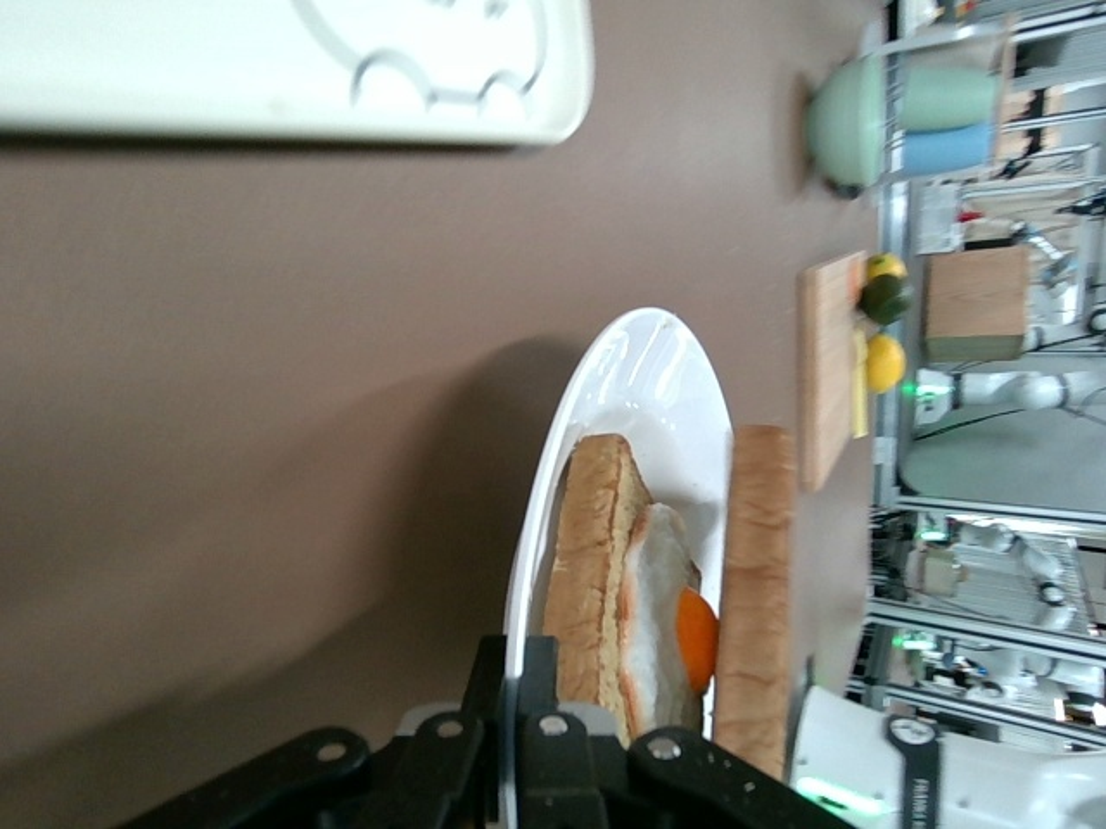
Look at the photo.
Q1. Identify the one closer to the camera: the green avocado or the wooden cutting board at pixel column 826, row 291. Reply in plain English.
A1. That would be the wooden cutting board.

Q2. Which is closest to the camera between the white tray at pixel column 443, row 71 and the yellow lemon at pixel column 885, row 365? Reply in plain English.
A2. Looks like the white tray.

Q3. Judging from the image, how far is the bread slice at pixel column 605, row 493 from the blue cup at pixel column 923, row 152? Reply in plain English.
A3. 37.4 inches

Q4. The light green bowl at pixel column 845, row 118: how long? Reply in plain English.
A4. Probably 4.2 inches.

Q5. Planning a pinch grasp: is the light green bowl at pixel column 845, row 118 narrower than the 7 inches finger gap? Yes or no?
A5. Yes.

